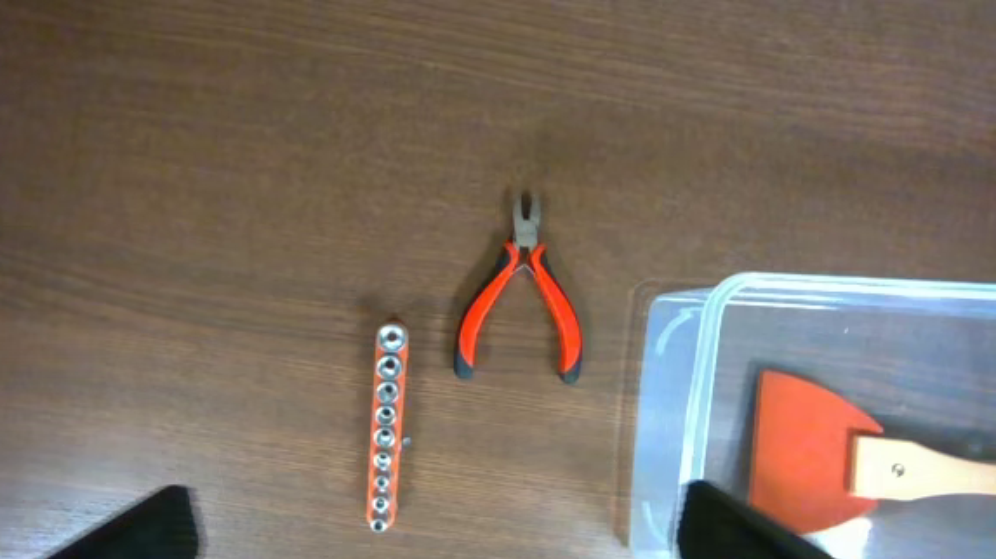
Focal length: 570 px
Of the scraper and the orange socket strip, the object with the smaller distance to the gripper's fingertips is the orange socket strip.
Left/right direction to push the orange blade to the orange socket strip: left.
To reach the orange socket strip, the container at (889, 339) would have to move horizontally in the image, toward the left.
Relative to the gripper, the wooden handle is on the right.
